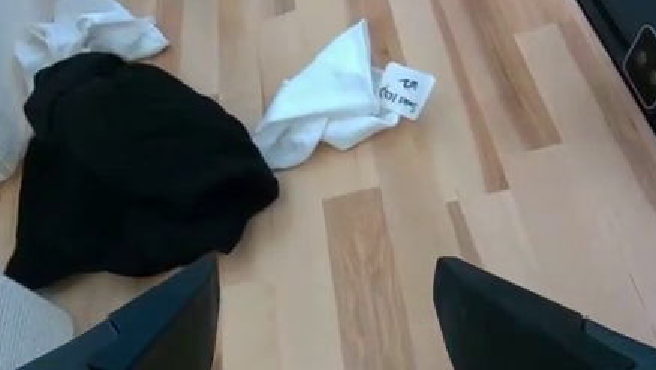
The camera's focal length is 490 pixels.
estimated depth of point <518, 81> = 15 inches
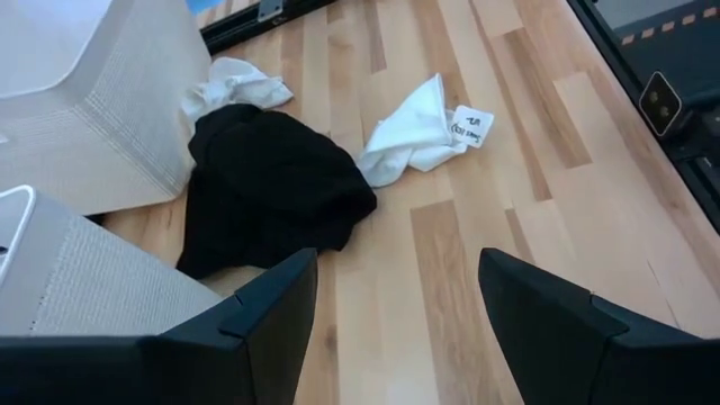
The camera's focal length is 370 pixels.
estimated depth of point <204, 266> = 17 inches
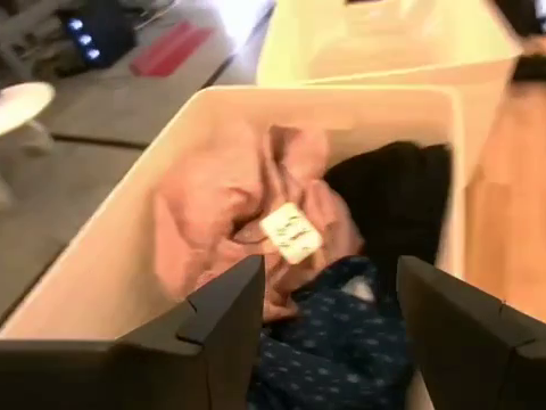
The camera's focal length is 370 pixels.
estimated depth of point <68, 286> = 12 inches
